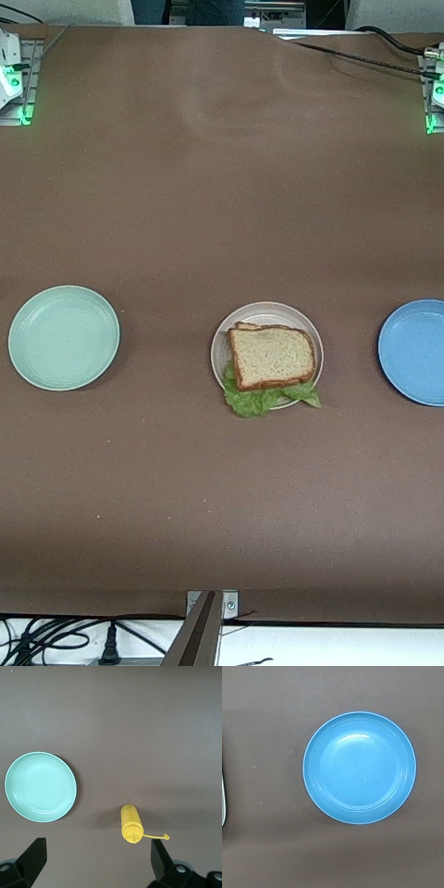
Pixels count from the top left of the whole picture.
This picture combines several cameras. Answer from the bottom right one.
Input: Is the separation between the point at x=330, y=685 and the camera under 0.8 m?
Output: Yes
Input: What's the z-distance of the point at x=377, y=812 from the camera? (Unit: m) Round it.
Output: 0.58 m
Input: Estimate the camera's range to the point at x=437, y=735. (Unit: m) Round it.
Output: 0.57 m
Input: What distance separates the point at x=304, y=750 from the camera? (Unit: m) Round it.
Output: 0.58 m
